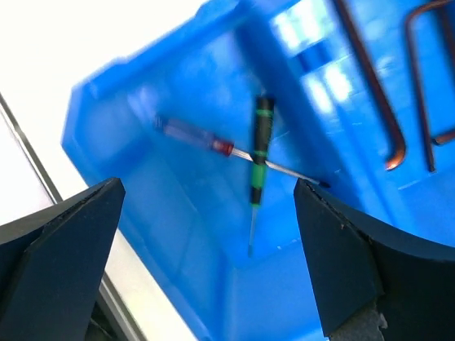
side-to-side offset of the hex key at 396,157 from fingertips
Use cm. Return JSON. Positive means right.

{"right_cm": 16.4}

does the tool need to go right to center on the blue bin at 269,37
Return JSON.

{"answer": true}

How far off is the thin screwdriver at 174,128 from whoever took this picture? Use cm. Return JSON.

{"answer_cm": 28.4}

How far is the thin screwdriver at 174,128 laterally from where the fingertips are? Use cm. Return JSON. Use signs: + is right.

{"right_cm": -3.7}

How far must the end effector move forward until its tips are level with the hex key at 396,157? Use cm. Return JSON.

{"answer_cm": 9.6}

